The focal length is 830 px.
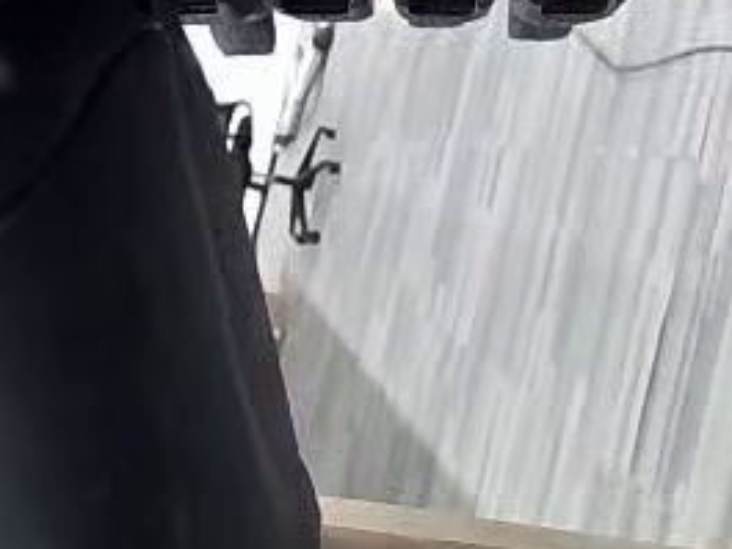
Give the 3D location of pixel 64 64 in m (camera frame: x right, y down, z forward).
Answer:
(-0.019, -0.014, 0.052)

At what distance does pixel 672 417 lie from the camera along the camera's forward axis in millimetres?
1221

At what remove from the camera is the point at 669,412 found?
4.036ft

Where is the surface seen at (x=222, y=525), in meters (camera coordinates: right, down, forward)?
(-0.010, 0.018, 0.061)

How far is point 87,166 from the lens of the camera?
0.171ft

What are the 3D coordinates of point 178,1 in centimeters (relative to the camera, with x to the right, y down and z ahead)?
(-2.2, -3.2, 9.4)

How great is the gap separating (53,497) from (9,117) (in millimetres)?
23

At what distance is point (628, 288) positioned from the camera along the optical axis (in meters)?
1.369

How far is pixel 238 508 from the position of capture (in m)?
0.064

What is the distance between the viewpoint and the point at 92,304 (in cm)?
5.1

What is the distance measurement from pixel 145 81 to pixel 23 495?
0.092ft

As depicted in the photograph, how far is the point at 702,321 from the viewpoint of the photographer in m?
1.192

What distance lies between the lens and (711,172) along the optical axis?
1.223 m

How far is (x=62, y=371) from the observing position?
50 millimetres
